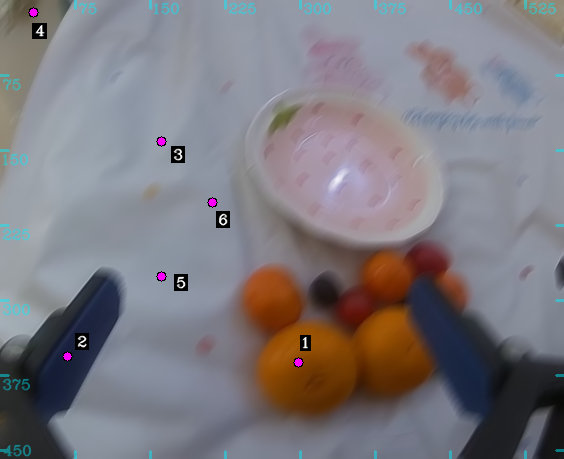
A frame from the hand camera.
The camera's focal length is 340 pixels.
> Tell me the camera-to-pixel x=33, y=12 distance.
47.1 cm
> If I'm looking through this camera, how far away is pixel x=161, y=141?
28.3 cm
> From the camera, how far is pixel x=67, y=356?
7.0 cm
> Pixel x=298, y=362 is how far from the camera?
18.9 cm
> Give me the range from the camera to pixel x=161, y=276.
22.9 cm
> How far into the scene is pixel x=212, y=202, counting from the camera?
26.5 cm
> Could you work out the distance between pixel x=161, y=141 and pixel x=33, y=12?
60.4 cm
